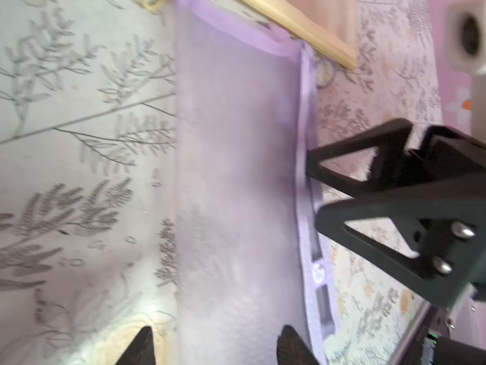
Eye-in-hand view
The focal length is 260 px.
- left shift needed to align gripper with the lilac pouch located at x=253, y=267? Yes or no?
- No
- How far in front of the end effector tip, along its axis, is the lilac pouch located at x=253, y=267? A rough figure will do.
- Approx. 7 cm
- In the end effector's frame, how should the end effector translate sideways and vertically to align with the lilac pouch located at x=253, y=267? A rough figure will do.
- Right: 2 cm, down: 4 cm
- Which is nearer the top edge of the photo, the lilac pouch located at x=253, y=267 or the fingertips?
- The lilac pouch located at x=253, y=267
